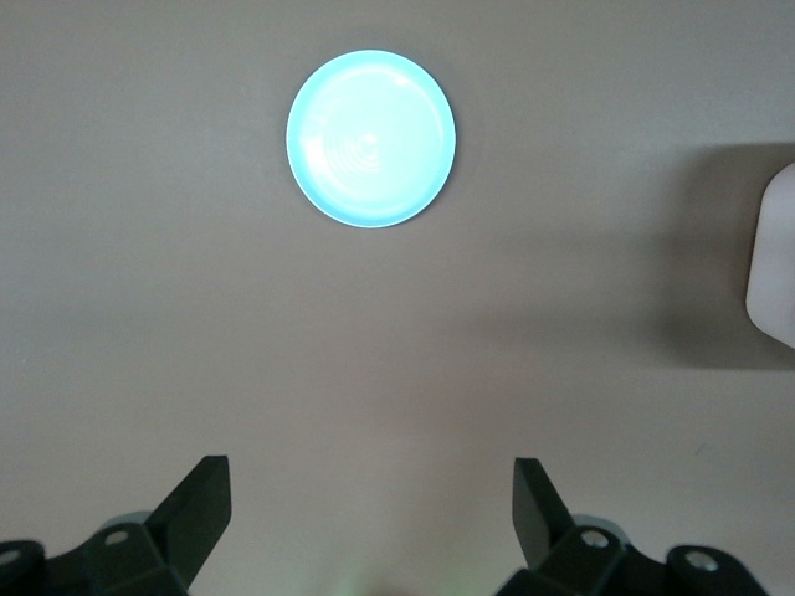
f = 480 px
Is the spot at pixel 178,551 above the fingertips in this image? No.
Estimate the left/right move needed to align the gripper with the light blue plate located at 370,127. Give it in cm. It comes to 2.4 cm left.
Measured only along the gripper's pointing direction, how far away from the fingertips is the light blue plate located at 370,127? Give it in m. Estimated 0.389 m.
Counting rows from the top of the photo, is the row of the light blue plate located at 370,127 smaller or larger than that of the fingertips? The row number is smaller for the light blue plate located at 370,127.
